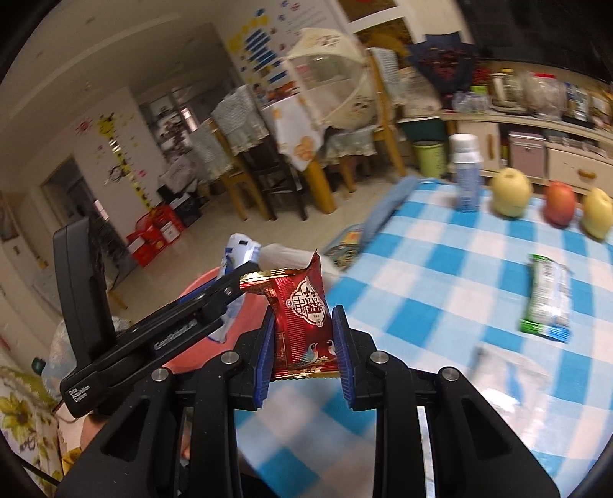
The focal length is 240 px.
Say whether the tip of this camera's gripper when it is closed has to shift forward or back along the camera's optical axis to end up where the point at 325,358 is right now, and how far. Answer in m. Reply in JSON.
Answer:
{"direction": "back", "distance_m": 0.022}

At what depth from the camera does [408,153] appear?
144.6 centimetres

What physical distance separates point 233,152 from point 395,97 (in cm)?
108.7

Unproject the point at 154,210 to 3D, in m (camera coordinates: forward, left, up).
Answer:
(2.621, 2.052, 0.568)

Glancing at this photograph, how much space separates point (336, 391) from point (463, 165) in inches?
14.81

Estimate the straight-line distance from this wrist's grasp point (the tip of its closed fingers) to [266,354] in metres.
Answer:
0.05

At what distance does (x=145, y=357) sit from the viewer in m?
0.09

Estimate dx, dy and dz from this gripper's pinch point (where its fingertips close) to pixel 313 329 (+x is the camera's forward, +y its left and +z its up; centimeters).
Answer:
(-2.0, -0.1, 0.0)

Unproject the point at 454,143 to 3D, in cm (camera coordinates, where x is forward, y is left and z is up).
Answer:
(30.1, -24.0, 17.9)

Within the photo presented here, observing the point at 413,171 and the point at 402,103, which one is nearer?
the point at 402,103

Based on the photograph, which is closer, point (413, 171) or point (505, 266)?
point (505, 266)

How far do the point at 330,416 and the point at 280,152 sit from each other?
1.28m

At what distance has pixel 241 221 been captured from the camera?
6.785 feet

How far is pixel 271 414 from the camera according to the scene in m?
0.22

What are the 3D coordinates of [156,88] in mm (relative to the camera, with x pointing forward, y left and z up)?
(2617, 2562, 2795)

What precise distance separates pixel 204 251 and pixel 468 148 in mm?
2023

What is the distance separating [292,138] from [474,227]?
112.9cm

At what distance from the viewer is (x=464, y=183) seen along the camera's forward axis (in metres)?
0.32

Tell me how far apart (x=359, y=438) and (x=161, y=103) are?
474.7 cm

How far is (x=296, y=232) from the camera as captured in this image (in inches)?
59.67

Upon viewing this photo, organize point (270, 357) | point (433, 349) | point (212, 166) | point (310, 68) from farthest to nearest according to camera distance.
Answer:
point (212, 166), point (310, 68), point (433, 349), point (270, 357)

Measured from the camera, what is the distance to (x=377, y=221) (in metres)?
0.44

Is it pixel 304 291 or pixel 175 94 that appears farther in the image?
pixel 175 94

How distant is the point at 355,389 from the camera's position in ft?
0.21

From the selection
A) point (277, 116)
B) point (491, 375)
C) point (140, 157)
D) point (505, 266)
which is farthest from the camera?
point (140, 157)

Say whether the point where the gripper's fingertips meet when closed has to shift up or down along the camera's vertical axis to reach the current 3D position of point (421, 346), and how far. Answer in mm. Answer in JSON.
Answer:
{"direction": "down", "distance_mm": 65}

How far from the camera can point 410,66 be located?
1051 mm
